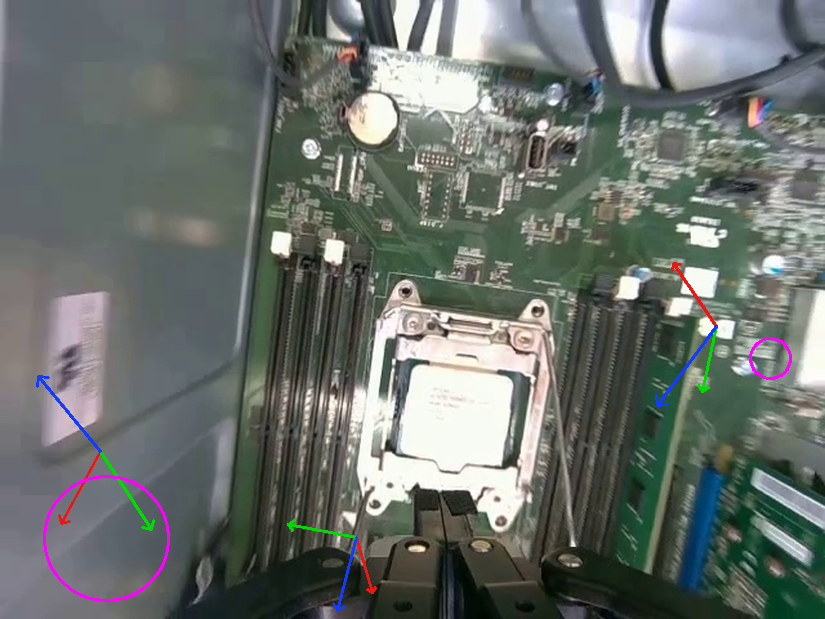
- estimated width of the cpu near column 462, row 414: 1.8 inches
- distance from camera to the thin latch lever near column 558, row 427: 8.7 inches
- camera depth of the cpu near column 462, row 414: 8.4 inches
